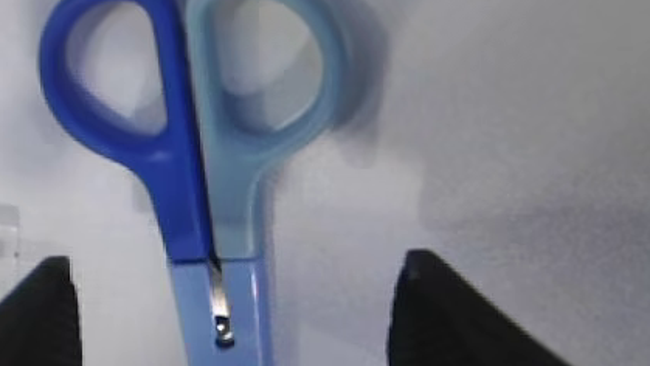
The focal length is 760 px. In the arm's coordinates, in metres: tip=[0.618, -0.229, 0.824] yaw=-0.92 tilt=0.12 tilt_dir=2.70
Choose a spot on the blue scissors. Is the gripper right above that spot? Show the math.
Blue scissors: at (205, 239)
Spot straight below the gripper: (239, 204)
Offset right in the image ≈ -0.007 m
Offset up in the image ≈ -0.009 m
Image right, in the arm's axes = (cos(yaw), sin(yaw)) = (cos(-0.92), sin(-0.92)) = (0.606, -0.796)
Image up, in the arm's axes = (-sin(yaw), cos(yaw)) = (0.796, 0.606)
Move = offset right × image right + offset up × image up = -0.007 × (0.606, -0.796) + (-0.009) × (0.796, 0.606) = (-0.011, 0.000) m
Goal = tip + move = (0.618, -0.229) + (-0.011, 0.000) = (0.607, -0.229) m
Distance to move = √((-0.011)² + 0.000²) = 0.011 m
Lined up (within 0.02 m)? 0.011 < 0.02, so yes
